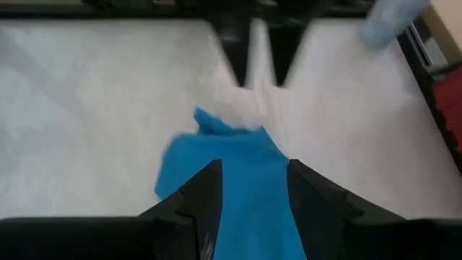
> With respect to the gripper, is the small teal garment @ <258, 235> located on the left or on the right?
right
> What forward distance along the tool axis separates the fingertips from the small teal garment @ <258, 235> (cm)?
11.1 cm
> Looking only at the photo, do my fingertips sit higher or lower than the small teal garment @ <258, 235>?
higher
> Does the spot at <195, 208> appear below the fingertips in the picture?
yes
